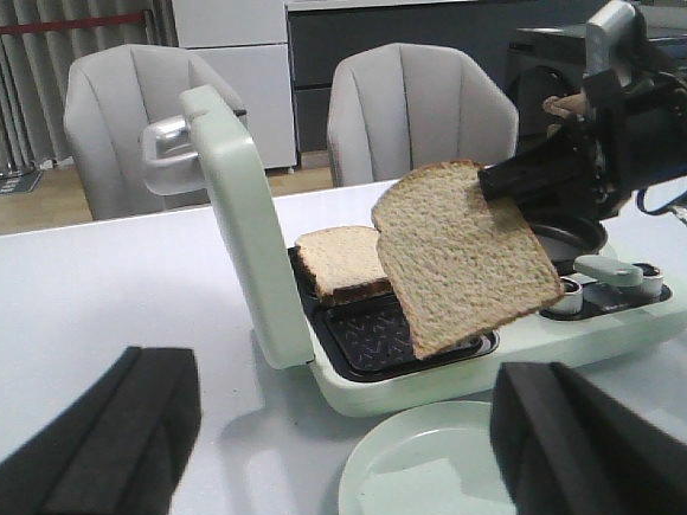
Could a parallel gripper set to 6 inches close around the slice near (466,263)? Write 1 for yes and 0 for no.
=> 1
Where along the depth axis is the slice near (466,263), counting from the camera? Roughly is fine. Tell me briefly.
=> The slice near (466,263) sits about 16 inches away.
